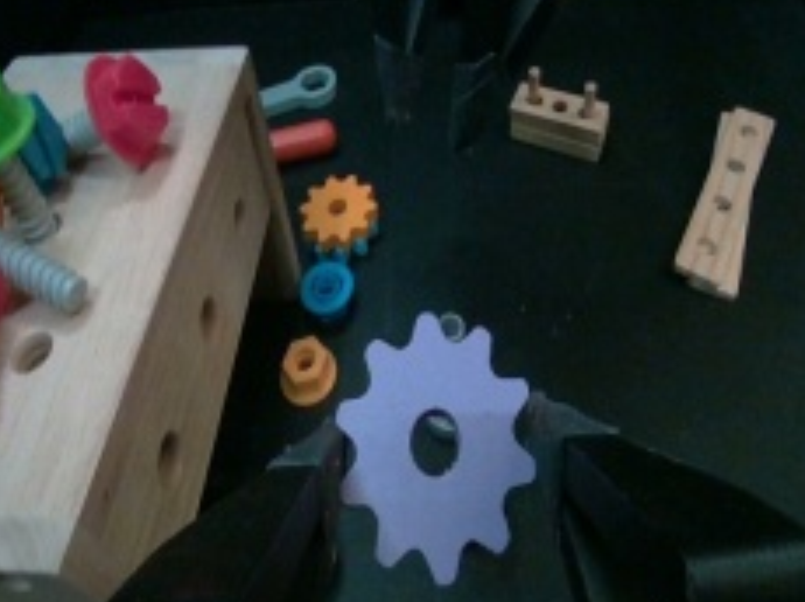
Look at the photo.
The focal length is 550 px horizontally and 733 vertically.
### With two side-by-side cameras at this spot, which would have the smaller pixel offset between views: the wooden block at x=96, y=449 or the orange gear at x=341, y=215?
the orange gear

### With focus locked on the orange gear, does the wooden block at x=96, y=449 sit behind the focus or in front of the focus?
in front of the focus

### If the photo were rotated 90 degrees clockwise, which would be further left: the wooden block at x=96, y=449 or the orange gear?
the wooden block

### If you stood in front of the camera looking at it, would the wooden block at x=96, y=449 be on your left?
no

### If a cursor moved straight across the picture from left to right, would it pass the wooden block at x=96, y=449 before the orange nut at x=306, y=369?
yes

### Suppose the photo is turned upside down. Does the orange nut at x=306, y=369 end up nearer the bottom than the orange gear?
no

